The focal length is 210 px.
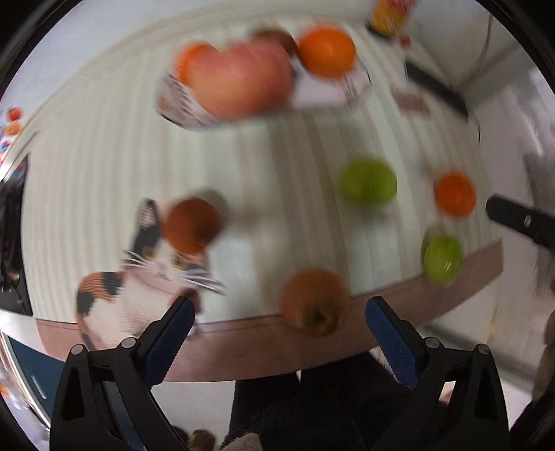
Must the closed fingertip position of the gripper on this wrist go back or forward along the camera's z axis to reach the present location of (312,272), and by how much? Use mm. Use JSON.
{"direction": "forward", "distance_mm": 69}

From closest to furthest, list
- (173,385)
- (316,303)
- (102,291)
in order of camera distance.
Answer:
(316,303)
(102,291)
(173,385)

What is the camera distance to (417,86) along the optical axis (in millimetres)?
236

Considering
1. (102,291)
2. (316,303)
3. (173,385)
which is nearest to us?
(316,303)

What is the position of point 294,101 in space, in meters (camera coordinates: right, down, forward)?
(0.019, -0.159, 0.217)

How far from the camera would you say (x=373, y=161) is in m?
0.186

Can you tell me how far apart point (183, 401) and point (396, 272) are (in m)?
1.358

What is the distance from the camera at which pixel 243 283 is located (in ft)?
0.701

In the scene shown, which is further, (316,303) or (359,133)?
(359,133)

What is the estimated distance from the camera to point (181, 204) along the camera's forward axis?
17.8cm

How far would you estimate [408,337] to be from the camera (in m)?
0.066

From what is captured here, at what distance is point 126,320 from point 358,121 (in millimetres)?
388

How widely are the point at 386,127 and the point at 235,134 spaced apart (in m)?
0.194

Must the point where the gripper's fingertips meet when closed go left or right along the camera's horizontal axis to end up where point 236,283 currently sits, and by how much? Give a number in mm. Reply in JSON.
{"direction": "left", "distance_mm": 43}

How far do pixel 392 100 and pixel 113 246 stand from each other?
1.418 feet

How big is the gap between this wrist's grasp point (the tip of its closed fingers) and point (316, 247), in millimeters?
98

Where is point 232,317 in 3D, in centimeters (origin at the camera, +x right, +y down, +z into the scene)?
(-4.9, 8.7, 21.1)

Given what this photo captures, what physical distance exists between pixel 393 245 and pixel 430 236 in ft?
0.208

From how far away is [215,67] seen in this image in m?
0.125

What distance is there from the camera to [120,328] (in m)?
0.204

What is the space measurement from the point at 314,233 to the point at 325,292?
71 mm

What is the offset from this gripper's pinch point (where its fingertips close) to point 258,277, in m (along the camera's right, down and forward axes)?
(-0.020, 0.008, 0.084)

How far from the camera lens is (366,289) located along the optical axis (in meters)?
0.217

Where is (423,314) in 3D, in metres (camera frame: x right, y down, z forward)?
(0.189, 0.103, 0.217)

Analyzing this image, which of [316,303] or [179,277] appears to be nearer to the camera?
[316,303]

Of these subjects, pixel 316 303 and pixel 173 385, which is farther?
pixel 173 385

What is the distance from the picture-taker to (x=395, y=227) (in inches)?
8.75
